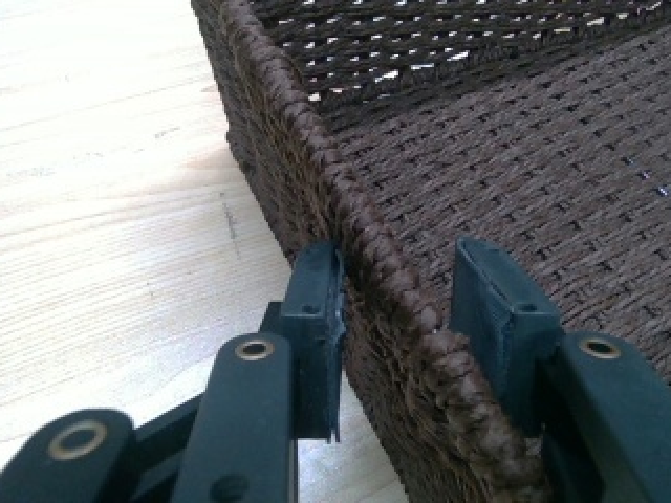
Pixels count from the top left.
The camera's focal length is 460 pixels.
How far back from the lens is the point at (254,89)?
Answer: 5.6 inches
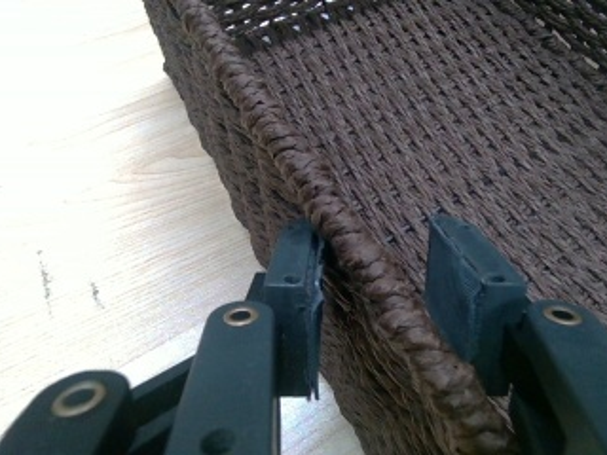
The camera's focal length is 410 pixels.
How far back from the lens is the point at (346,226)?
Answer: 3.5 inches
